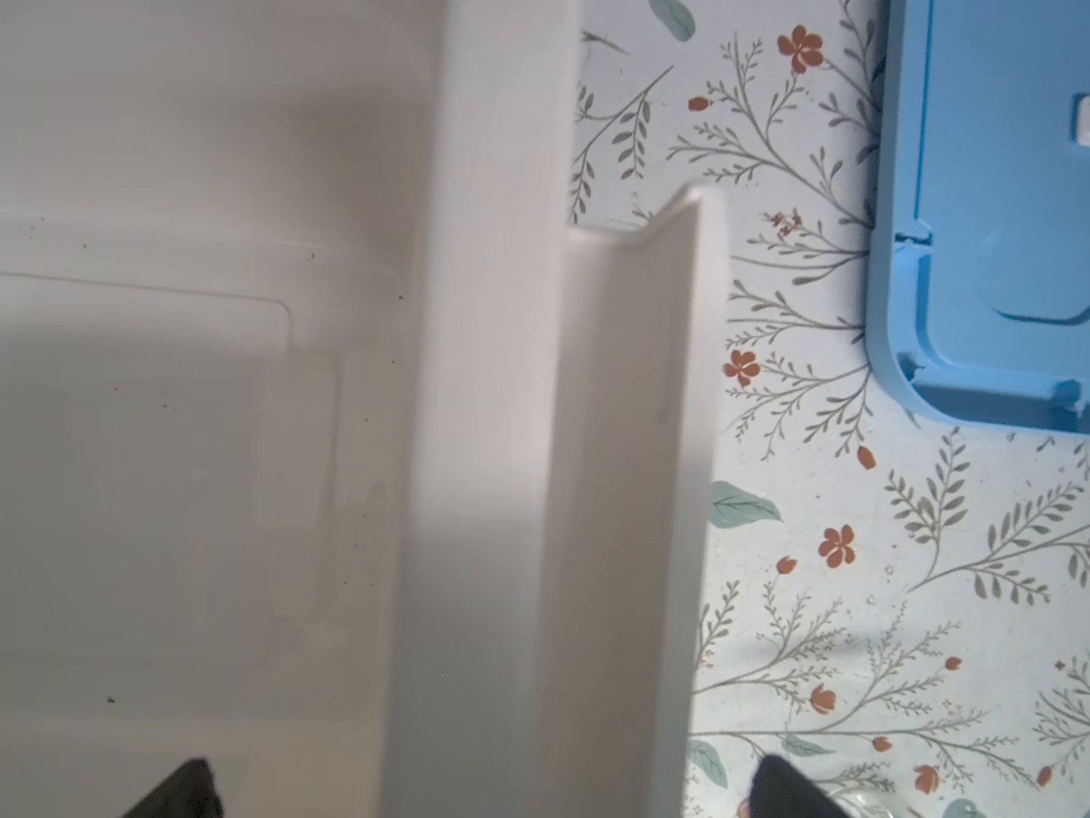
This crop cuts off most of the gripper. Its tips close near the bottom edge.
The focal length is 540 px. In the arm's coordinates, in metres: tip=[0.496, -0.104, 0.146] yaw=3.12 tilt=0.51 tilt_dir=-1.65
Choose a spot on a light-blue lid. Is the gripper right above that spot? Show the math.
Light-blue lid: pixel (1085, 249)
Where the gripper would land: (466, 629)
Offset right in the image ≈ 0.259 m
Offset up in the image ≈ 0.147 m
Image right, in the arm's axes = (cos(yaw), sin(yaw)) = (cos(3.12), sin(3.12)) = (-1.000, 0.022)
Image up, in the arm's axes = (-sin(yaw), cos(yaw)) = (-0.022, -1.000)
Move = offset right * image right + offset up * image up = 0.259 * (-1.000, 0.022) + 0.147 * (-0.022, -1.000) = (-0.262, -0.141) m
Goal = tip + move = (0.496, -0.104) + (-0.262, -0.141) = (0.234, -0.245) m
Distance to move = sqrt((-0.262)^2 + (-0.141)^2) = 0.298 m
Lined up (within 0.02 m)? 0.298 >= 0.02, so no
